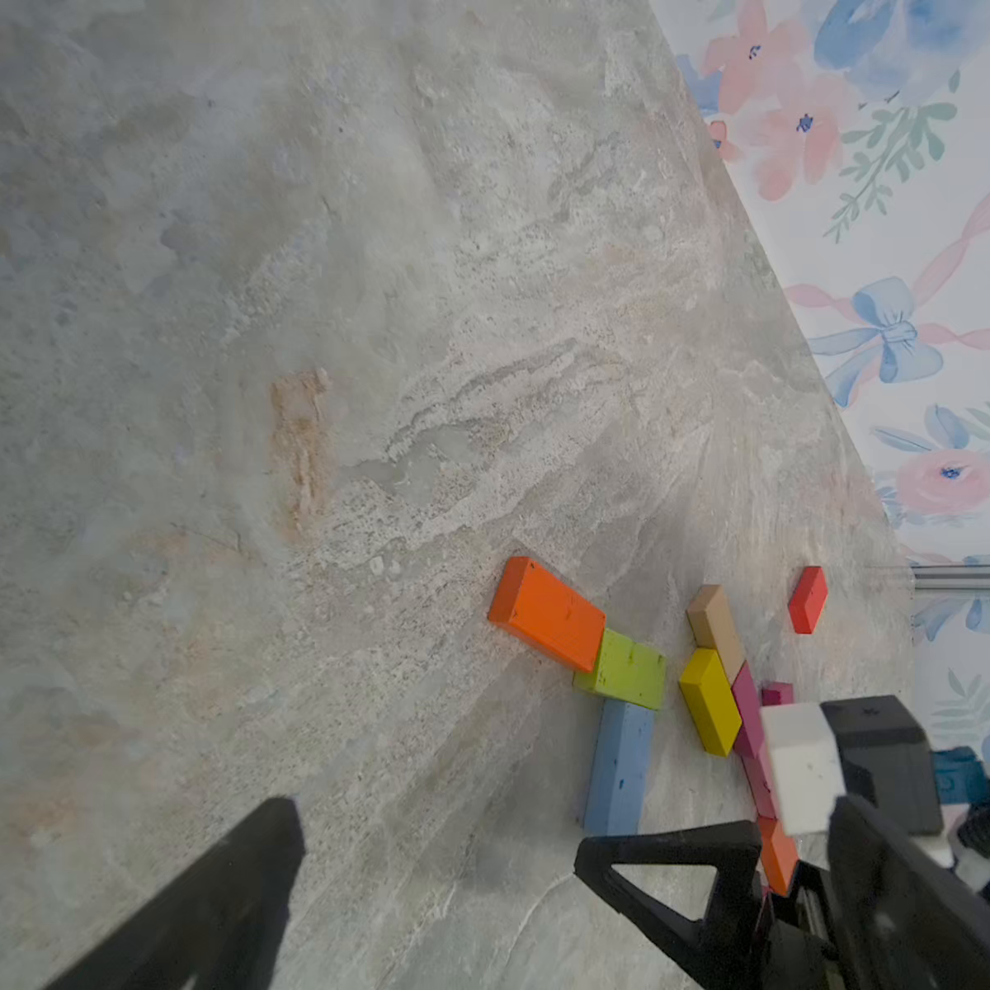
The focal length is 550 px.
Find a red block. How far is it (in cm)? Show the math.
Pixel: (806, 603)
Edges: (795, 631), (820, 569)
Apparent size = sqrt((820 - 795)^2 + (631 - 569)^2) = 67 px
Real size: about 6.1 cm
Distance from the camera = focal length * real size / apparent size = 550 * 6.1 / 67 = 50.1 cm
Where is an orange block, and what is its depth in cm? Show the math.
Pixel: (537, 606)
Edges: (532, 645), (567, 587)
Apparent size = sqrt((567 - 532)^2 + (645 - 587)^2) = 68 px
Real size: about 2.9 cm
Distance from the camera = focal length * real size / apparent size = 550 * 2.9 / 68 = 23.5 cm
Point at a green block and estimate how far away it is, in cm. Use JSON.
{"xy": [630, 668], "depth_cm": 28.5}
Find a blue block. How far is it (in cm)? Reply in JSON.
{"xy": [614, 809], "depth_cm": 26.8}
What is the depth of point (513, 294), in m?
0.263
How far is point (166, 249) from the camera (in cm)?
16.2
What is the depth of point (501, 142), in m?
0.265
